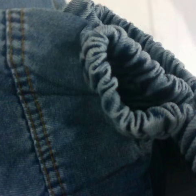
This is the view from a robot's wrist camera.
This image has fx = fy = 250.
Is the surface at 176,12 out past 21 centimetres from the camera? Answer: yes
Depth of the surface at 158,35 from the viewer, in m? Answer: ~0.364 metres
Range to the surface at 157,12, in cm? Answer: ~37.0 centimetres
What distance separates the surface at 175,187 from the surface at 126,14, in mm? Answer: ~283 millimetres
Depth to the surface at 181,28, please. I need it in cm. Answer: ~40.0 centimetres
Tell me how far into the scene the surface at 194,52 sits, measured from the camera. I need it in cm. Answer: ~41.2 centimetres
